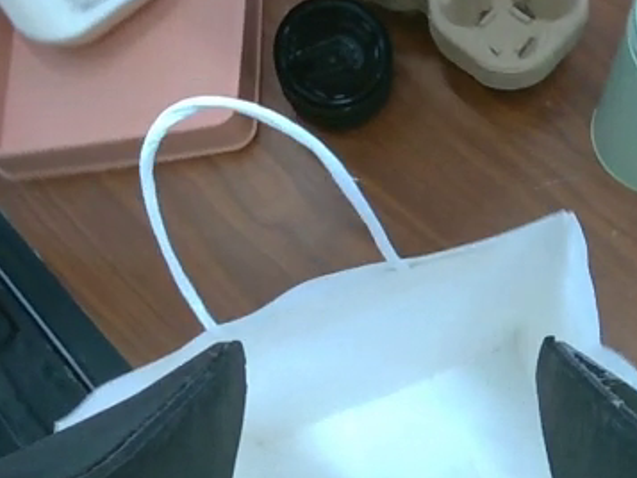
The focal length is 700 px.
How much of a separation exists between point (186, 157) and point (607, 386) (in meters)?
0.530

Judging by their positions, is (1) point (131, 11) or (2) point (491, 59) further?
(1) point (131, 11)

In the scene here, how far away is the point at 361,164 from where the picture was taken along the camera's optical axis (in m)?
0.572

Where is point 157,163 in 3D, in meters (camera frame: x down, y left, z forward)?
(-0.063, 0.133, 0.610)

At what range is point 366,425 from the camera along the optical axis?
507mm

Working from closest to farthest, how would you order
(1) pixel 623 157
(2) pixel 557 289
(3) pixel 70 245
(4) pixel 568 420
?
(4) pixel 568 420 < (2) pixel 557 289 < (1) pixel 623 157 < (3) pixel 70 245

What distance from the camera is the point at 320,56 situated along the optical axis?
0.552m

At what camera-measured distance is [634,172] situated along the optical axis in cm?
49.8

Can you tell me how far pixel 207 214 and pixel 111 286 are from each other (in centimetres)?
9.6

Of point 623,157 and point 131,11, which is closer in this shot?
point 623,157

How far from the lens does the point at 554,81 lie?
1.832 feet

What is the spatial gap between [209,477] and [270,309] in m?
0.152

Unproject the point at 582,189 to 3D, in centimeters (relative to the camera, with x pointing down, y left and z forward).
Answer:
(-3.8, -20.5, 52.7)

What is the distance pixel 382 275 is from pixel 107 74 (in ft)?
1.441

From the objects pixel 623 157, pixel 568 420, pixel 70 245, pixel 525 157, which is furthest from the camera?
pixel 70 245

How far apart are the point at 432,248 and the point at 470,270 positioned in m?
0.278

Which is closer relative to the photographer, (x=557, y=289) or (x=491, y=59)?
(x=557, y=289)

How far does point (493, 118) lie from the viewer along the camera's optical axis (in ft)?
1.838

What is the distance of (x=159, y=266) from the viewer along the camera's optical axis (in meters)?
0.582

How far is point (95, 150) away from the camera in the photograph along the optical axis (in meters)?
0.592

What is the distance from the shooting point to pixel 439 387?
0.505 meters

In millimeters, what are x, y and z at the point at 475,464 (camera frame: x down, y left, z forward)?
(160, -111, 483)

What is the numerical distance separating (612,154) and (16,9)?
0.503m
